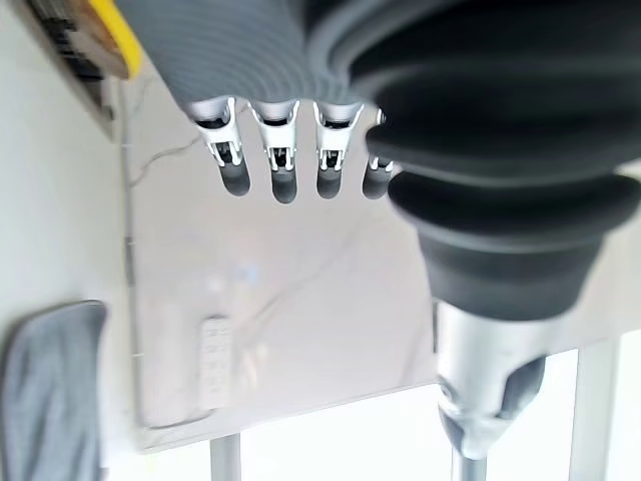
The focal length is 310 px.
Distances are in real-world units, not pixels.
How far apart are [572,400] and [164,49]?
1.986 metres

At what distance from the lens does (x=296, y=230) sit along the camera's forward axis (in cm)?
81.9

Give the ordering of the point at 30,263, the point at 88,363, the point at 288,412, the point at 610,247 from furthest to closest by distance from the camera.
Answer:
1. the point at 610,247
2. the point at 288,412
3. the point at 88,363
4. the point at 30,263

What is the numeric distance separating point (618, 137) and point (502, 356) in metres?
0.039

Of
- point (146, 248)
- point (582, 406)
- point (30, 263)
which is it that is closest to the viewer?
point (30, 263)

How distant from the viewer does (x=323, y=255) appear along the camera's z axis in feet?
2.788

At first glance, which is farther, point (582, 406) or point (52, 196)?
point (582, 406)

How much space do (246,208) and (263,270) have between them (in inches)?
6.26

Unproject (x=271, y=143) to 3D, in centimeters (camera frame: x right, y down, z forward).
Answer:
(-2.5, -5.2, 14.1)

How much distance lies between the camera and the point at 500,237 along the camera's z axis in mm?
47

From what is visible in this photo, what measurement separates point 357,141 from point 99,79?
22.87 inches

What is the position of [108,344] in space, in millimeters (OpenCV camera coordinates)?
(-369, 146, 524)

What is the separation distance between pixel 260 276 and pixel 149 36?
747 millimetres

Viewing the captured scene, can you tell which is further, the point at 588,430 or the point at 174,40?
the point at 588,430

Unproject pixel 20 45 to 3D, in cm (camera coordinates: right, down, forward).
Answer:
(-26.1, -18.1, 25.6)

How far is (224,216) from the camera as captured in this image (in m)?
0.750

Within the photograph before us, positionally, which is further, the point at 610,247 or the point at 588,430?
the point at 588,430

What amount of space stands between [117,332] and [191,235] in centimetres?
24.9

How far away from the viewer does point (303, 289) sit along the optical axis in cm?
83.6

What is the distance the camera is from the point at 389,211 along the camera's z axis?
2.998 ft

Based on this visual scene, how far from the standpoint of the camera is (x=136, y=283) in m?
0.686

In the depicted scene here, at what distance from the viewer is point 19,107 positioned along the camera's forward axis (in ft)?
0.846

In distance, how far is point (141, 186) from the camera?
0.681m
